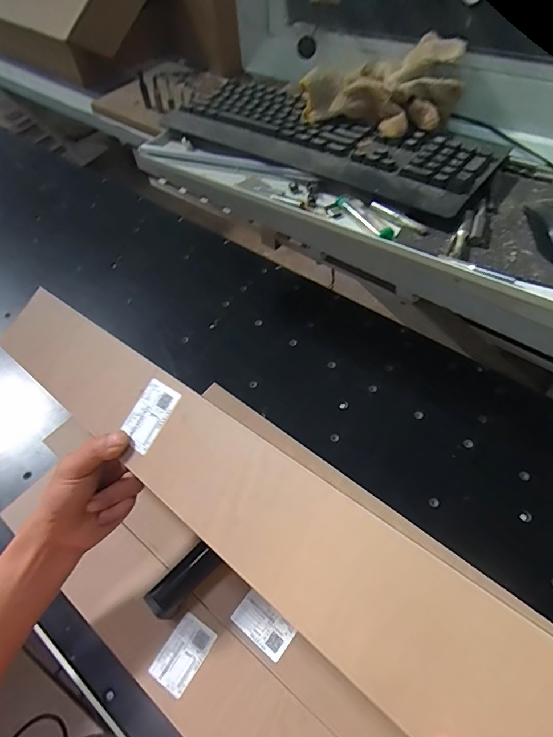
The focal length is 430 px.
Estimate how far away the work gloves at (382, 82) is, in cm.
52.0
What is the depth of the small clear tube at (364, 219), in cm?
47.2
